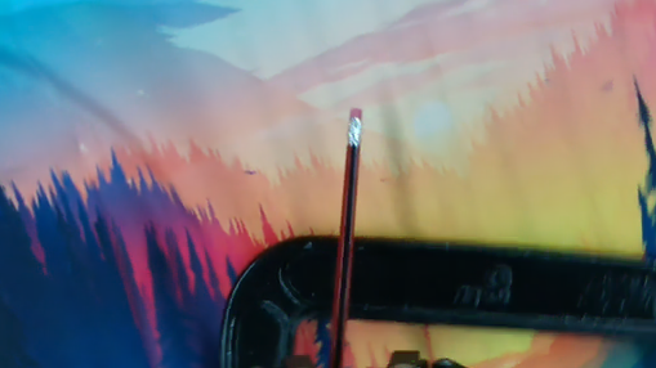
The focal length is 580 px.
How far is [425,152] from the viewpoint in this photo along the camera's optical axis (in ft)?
1.085

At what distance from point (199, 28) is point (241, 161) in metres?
0.076

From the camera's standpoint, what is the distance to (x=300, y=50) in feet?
1.080

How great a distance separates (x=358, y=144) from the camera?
13.01 inches

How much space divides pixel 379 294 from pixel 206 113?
0.139m

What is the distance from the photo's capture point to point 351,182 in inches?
13.07

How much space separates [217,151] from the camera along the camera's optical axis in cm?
33.1

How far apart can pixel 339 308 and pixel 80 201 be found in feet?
0.512

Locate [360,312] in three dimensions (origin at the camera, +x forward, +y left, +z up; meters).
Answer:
(0.323, -0.018, -0.072)

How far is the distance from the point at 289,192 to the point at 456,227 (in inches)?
3.88

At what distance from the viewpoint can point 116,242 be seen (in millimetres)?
333

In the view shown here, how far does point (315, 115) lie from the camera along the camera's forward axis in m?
0.331

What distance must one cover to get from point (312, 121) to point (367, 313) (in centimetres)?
11.3

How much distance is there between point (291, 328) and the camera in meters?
0.320

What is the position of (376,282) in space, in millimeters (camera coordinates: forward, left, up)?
(322, -27, -55)

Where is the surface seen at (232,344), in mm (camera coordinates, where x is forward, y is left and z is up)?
(322, 53, -89)

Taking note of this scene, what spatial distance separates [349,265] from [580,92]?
164 millimetres

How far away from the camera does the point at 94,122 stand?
1.085ft
